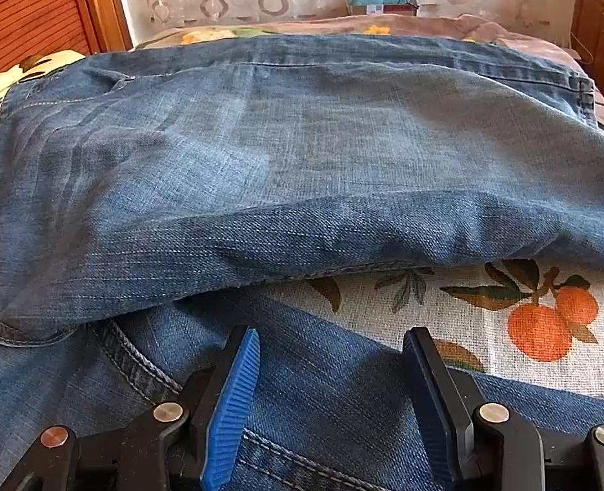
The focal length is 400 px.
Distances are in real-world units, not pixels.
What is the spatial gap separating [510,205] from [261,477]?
4.74 inches

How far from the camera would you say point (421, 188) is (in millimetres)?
169

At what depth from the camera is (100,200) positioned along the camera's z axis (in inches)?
5.41

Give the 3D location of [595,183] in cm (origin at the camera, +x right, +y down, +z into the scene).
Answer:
(14.5, -3.0, 15.7)

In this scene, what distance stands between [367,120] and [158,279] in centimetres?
14.9

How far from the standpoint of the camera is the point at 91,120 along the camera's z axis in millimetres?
201

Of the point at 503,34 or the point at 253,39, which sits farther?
the point at 503,34

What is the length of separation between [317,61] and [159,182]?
0.173 metres

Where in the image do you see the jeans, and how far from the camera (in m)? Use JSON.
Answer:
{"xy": [282, 159], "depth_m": 0.192}

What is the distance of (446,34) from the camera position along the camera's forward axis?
1001mm

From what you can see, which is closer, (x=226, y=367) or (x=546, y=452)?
(x=546, y=452)

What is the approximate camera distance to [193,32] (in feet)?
3.800

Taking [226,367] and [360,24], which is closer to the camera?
[226,367]

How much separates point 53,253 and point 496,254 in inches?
6.66

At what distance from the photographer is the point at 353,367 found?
11.2 centimetres

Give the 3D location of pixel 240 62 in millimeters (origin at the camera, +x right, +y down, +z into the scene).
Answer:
(-48, -137, 277)

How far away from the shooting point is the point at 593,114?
0.710ft

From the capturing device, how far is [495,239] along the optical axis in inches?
5.03
